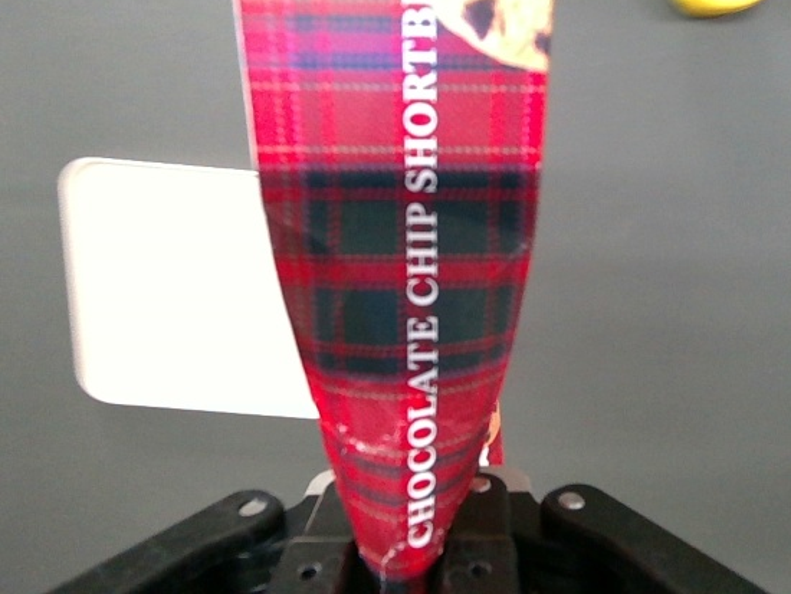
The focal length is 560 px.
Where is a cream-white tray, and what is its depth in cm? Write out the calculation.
Location: (158, 292)
Opposite edges: (173, 165), (196, 410)
Size in the image = √((196 - 173)² + (410 - 165)²) = 246 px
True size ≈ 24.2 cm
Depth = focal length · true size / size in the image = 560 · 24.2 / 246 = 55.1 cm
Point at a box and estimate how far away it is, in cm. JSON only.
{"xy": [417, 263], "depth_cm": 7.0}
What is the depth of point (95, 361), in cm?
54.2
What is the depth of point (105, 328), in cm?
53.4
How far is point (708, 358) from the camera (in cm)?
56.9
